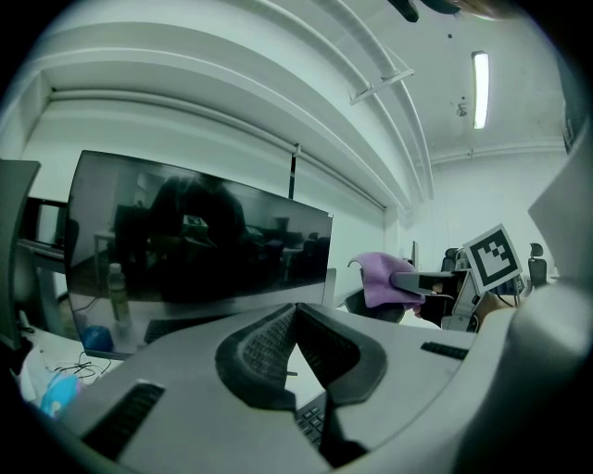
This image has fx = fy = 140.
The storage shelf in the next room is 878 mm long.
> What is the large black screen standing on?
The large black screen is standing on the desk.
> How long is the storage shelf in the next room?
The storage shelf in the next room is 878 mm long.
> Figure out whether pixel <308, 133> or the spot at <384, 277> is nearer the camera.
spot at <384, 277>
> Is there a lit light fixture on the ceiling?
Yes, there is.
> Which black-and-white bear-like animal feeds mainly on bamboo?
The giant panda feeds mainly on bamboo.
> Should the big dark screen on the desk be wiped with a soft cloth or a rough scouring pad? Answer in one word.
Soft.
